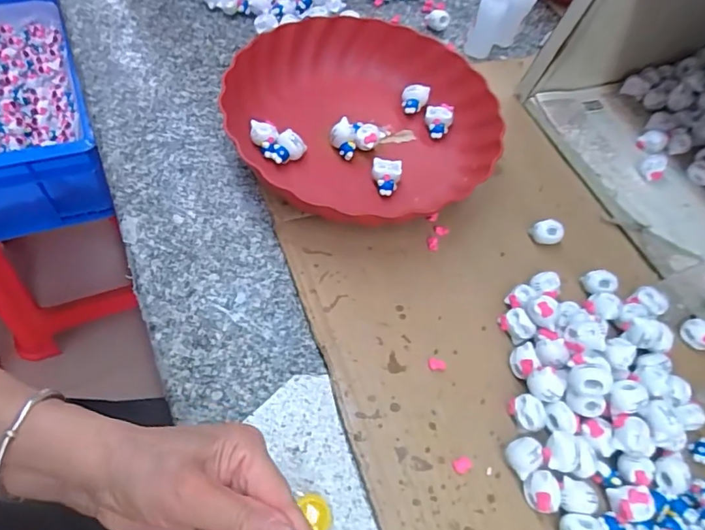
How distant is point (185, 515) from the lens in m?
0.226

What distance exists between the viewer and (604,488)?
1.152ft

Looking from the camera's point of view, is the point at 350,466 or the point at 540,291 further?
the point at 540,291

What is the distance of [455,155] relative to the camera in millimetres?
479

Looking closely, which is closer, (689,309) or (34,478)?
(34,478)

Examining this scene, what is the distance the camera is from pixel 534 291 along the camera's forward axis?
0.407m

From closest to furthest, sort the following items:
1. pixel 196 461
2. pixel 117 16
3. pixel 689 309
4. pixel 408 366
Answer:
1. pixel 196 461
2. pixel 408 366
3. pixel 689 309
4. pixel 117 16

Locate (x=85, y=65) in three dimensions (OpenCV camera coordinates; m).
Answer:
(-0.273, -0.203, 0.493)

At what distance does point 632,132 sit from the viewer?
53.9cm

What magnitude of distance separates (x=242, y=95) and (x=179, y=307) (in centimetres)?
21.1

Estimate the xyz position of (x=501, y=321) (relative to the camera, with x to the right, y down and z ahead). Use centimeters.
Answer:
(11.8, 4.5, 40.2)

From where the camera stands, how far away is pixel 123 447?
245 millimetres

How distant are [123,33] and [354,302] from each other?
0.400m

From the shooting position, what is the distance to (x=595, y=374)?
0.340 metres

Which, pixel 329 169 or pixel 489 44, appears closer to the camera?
pixel 329 169

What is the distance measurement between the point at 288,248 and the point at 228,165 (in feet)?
0.361

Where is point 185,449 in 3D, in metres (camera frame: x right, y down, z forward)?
(-0.085, 0.093, 0.244)

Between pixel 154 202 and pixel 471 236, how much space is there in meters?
0.282

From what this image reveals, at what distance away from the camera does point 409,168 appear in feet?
1.549

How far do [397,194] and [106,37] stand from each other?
1.183ft

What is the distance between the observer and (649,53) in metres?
0.553

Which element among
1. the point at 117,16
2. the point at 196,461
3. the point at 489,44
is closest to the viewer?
the point at 196,461

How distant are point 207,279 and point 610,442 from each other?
0.319 m
